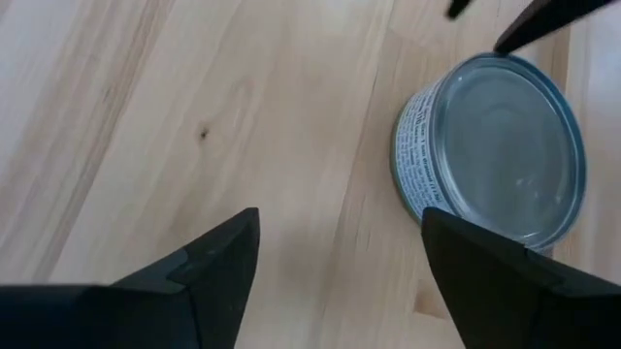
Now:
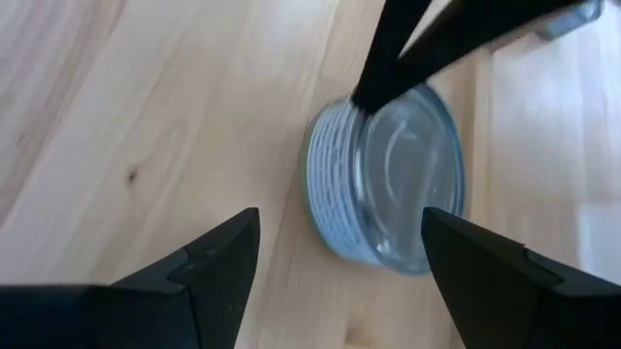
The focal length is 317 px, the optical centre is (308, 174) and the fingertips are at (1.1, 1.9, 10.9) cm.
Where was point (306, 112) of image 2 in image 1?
[374, 67]
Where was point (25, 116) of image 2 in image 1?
[109, 75]
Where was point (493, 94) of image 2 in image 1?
[590, 50]
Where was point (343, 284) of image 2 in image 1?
[413, 248]
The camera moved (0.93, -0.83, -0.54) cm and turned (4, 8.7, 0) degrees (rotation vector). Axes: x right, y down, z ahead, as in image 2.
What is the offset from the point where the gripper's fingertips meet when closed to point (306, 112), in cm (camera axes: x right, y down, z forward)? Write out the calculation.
Match in image 1: (374, 67)
Lens distortion: small
With the camera's turn undone = (374, 67) rotated by (-4, -8.7, 0) degrees = (324, 93)
Disparity in y = 93 − 112 = -19 px
Pixels from centre = 93 − 174 = -81 px
Depth = (focal length × move down − pixels from centre × move ahead) ÷ disparity = (317 × (-0.83) − (-81) × (-0.54)) ÷ (-19) = (-263.11 − 43.74) ÷ (-19) = -306.85 ÷ (-19) = 16.2 cm
Right of the camera = (x − centre x) × depth ÷ focal length = (306 − 308) × 16.2 ÷ 317 = -0.1 cm
Down from the camera = (y − centre y) × depth ÷ focal length = (112 − 174) × 16.2 ÷ 317 = -3.2 cm
From the fingertips = (right, down, depth) − fingertips = (-0.1, -3.2, 16.2) − (1.1, 1.9, 10.9) = (-1.2, -5.1, 5.3) cm
Is that point where the fingertips would close? no
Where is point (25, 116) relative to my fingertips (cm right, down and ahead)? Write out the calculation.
Match in image 1: (109, 75)
Lens distortion: small
With the camera's turn undone = (109, 75) rotated by (-4, -8.7, 0) degrees = (39, 89)
Disparity in y = 89 − 116 = -27 px
Pixels from centre = 89 − 174 = -85 px
Depth = (focal length × move down − pixels from centre × move ahead) ÷ disparity = (317 × (-0.83) − (-85) × (-0.54)) ÷ (-27) = (-263.11 − 45.9) ÷ (-27) = -309.01 ÷ (-27) = 11.4 cm
Right of the camera = (x − centre x) × depth ÷ focal length = (25 − 308) × 11.4 ÷ 317 = -10.2 cm
Down from the camera = (y − centre y) × depth ÷ focal length = (116 − 174) × 11.4 ÷ 317 = -2.1 cm
From the fingertips = (right, down, depth) − fingertips = (-10.2, -2.1, 11.4) − (1.1, 1.9, 10.9) = (-11.3, -4.0, 0.5) cm
Is that point where the fingertips would close? no
